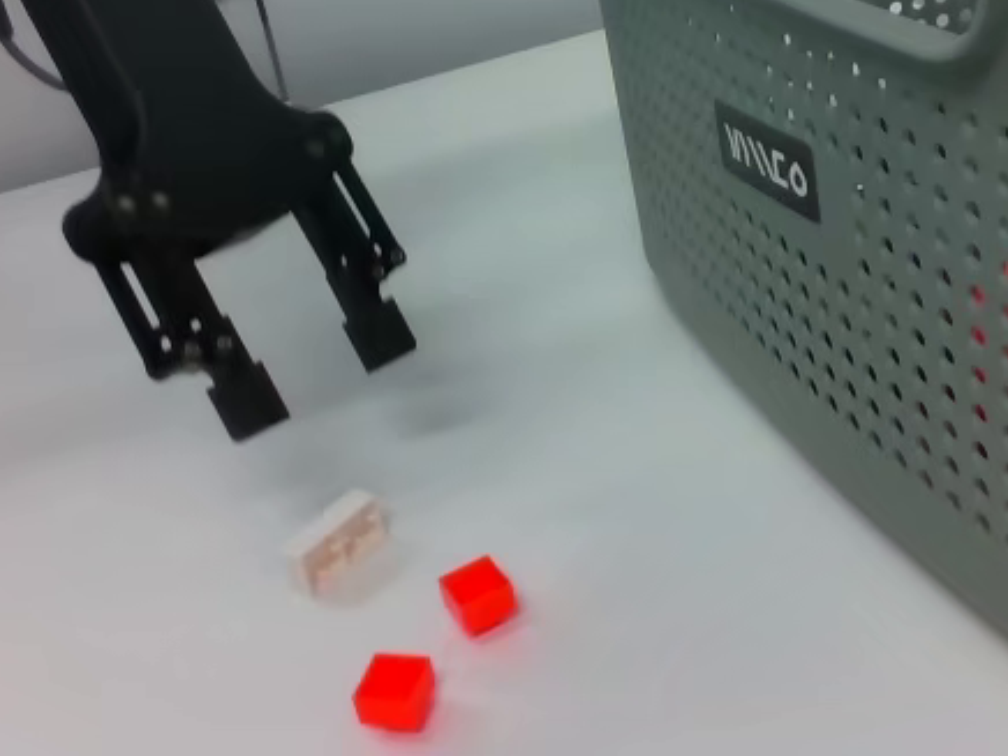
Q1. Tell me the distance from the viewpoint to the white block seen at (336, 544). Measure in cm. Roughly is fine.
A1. It's about 43 cm away.

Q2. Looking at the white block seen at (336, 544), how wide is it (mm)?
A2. Close to 20 mm.

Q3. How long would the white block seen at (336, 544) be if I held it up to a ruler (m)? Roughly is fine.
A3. It measures roughly 0.04 m.

